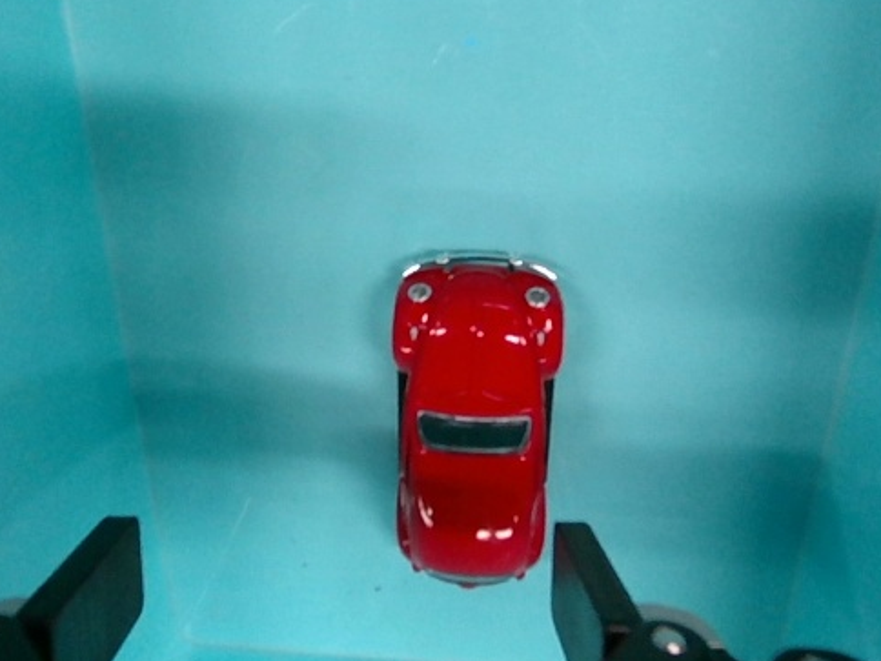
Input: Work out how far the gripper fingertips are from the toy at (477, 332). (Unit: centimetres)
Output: 6
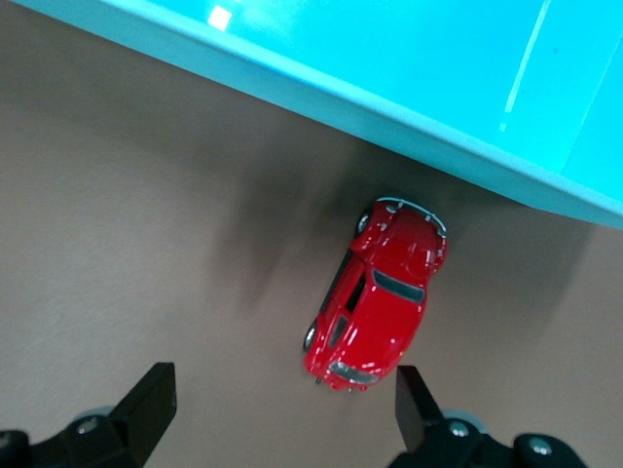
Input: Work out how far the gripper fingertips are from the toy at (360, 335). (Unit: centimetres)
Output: 4
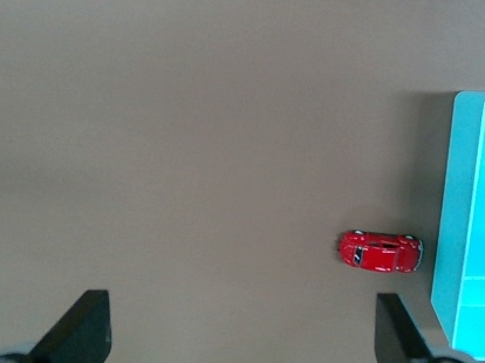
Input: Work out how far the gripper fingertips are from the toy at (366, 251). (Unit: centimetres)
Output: 44
